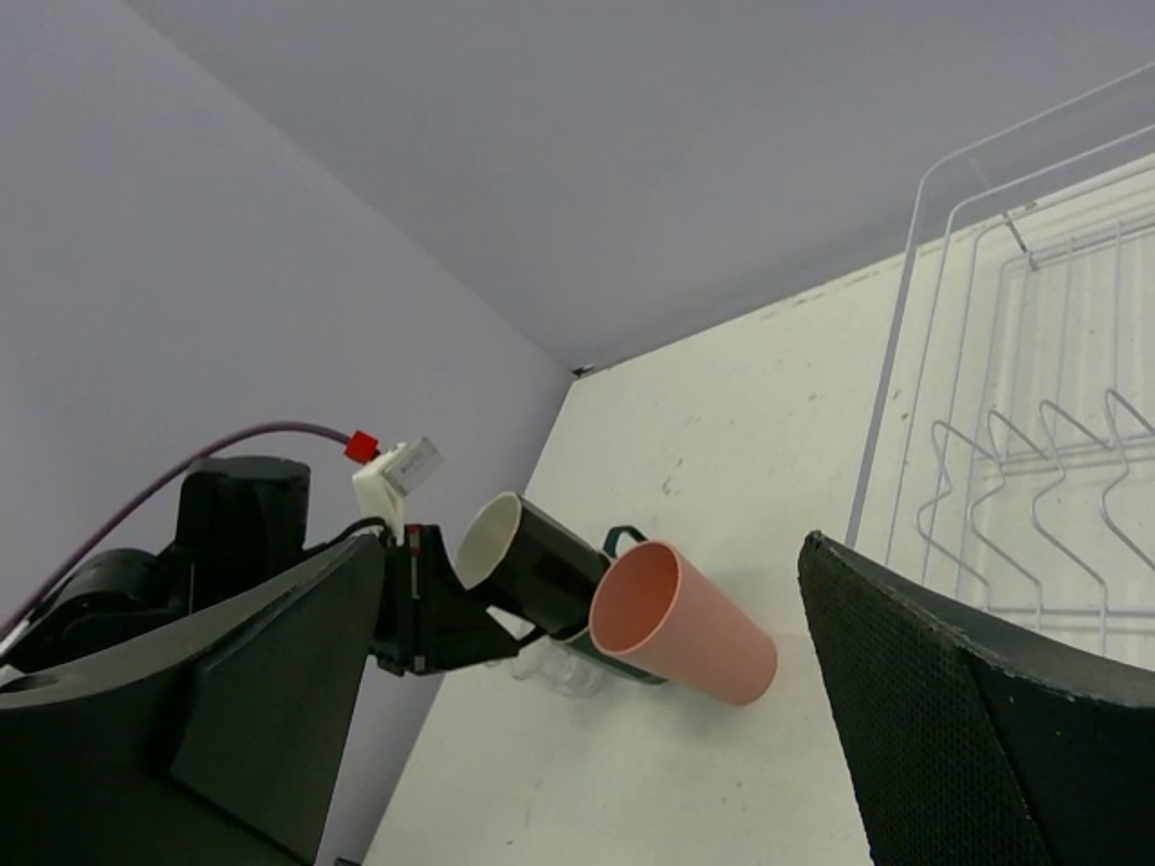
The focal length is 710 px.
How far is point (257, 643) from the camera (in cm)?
9.0
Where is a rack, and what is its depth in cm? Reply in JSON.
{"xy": [1004, 495], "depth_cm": 47.0}
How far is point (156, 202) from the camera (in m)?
0.803
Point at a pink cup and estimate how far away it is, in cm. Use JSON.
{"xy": [692, 635], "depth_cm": 46.7}
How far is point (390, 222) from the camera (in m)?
0.988
